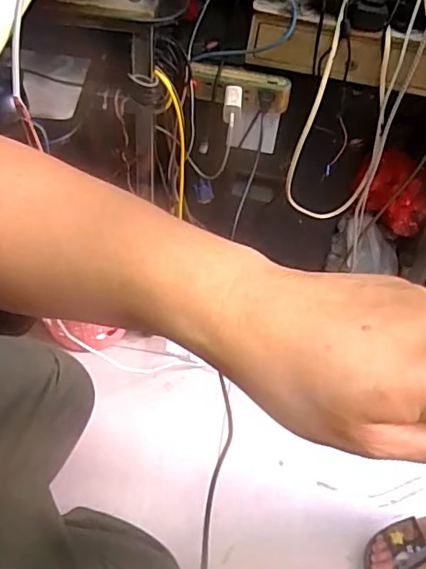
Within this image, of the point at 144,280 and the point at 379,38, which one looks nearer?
the point at 144,280

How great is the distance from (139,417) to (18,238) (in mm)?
994

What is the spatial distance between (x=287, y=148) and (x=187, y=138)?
188 mm

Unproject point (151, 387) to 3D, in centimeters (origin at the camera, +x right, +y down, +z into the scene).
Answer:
(-13.6, 22.7, 126.2)

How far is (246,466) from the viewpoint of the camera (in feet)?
3.750

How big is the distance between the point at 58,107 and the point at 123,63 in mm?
121

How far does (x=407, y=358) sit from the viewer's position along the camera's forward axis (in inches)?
8.39

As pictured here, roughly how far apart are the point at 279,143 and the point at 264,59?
18.0cm

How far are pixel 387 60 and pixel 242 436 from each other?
77.7cm

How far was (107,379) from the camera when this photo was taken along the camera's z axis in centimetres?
126.1

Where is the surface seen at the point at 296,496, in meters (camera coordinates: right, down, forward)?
(0.170, 0.422, 1.134)

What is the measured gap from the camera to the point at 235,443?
115.3cm

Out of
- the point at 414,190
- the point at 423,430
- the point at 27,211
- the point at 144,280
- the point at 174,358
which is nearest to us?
the point at 423,430

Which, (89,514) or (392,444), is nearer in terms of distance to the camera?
(392,444)

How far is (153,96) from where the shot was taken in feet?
2.577

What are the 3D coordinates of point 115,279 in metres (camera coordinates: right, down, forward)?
(-0.047, -0.003, 0.267)

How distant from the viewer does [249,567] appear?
1055 millimetres

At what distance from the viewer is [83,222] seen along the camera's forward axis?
0.278 meters

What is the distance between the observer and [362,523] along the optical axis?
1.115 meters

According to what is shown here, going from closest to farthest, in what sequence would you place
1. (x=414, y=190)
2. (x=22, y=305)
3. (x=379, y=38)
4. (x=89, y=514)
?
(x=22, y=305) → (x=89, y=514) → (x=379, y=38) → (x=414, y=190)

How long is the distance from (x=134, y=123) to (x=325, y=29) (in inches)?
13.04

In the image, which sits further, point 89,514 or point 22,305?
point 89,514

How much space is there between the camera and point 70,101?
29.21 inches
